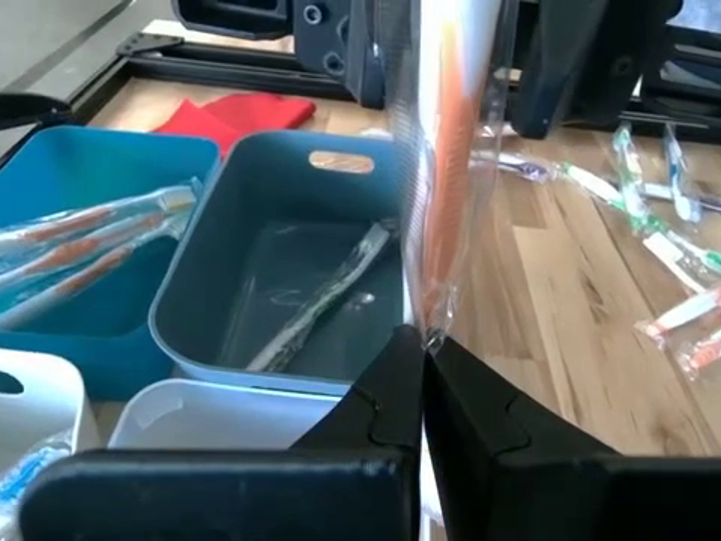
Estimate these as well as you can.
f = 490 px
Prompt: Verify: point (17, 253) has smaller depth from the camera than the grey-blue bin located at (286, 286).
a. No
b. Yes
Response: b. Yes

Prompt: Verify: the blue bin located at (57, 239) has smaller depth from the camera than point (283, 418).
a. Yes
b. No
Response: b. No

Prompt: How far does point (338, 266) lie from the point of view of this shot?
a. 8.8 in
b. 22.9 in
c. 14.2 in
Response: c. 14.2 in

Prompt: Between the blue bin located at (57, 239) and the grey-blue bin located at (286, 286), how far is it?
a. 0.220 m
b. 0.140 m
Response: b. 0.140 m

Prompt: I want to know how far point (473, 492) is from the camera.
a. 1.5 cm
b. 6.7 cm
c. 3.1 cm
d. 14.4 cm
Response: b. 6.7 cm

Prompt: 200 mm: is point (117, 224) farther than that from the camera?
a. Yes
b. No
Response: a. Yes

